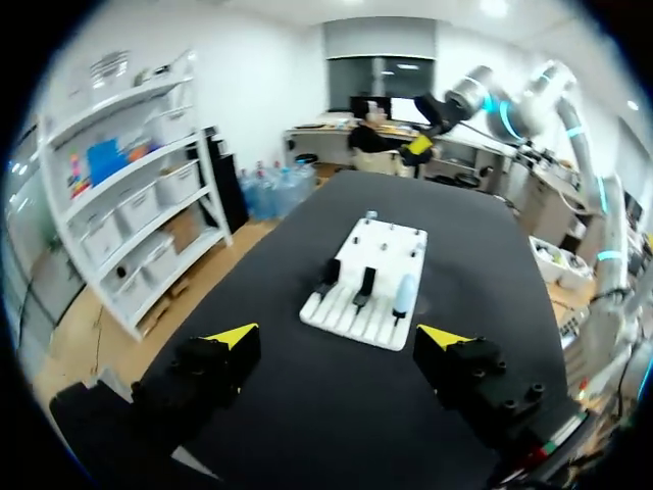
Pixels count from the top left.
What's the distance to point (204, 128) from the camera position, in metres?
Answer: 1.44
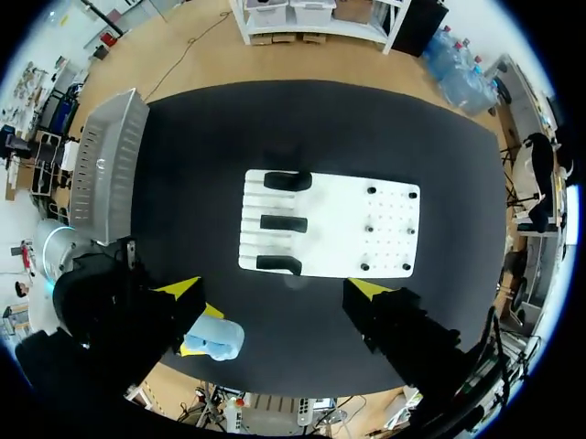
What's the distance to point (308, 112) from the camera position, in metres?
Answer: 0.30
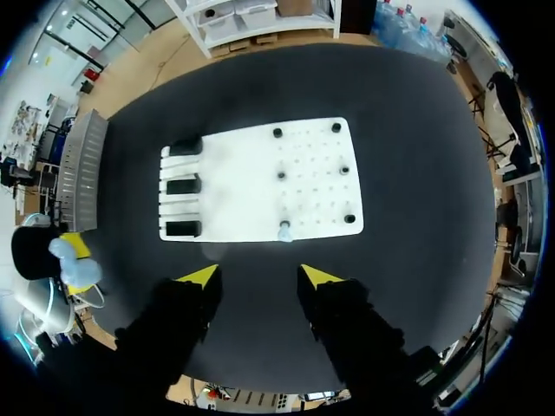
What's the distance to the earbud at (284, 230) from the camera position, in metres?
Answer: 0.20
